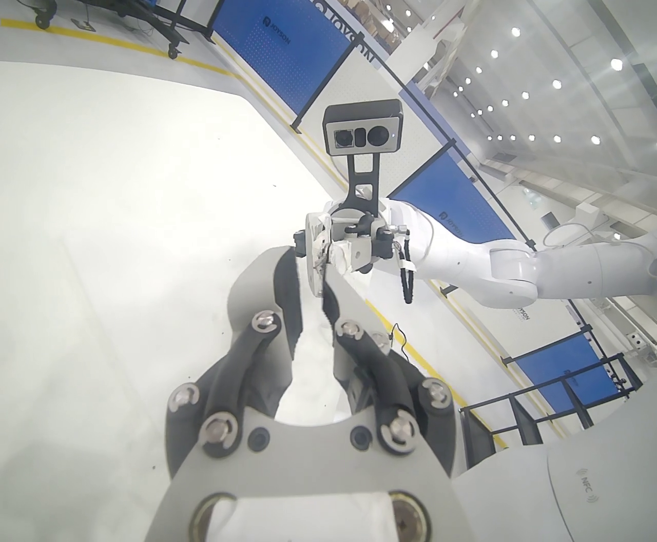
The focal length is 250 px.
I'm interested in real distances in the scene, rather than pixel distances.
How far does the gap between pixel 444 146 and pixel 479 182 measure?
0.60 m

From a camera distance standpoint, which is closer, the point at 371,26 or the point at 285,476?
the point at 285,476

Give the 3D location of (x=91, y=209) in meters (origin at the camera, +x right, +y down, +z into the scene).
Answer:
(-0.228, -0.061, 0.234)

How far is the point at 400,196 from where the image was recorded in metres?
3.08

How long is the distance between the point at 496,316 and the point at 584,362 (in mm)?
1474

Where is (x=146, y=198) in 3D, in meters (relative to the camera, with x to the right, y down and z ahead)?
(-0.206, -0.086, 0.286)

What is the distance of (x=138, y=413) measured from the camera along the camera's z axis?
0.18 metres

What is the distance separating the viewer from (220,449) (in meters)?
0.06

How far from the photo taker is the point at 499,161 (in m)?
5.61

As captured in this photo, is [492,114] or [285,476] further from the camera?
[492,114]

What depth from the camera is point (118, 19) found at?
1786mm

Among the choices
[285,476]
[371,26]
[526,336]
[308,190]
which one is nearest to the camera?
[285,476]

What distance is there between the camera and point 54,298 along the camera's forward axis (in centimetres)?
17.8

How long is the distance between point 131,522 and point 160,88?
59.8 centimetres

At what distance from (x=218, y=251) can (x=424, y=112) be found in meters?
3.06

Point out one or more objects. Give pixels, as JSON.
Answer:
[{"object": "key", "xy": [321, 274]}]

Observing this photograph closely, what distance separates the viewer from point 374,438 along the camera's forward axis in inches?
2.59

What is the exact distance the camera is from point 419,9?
423.4cm
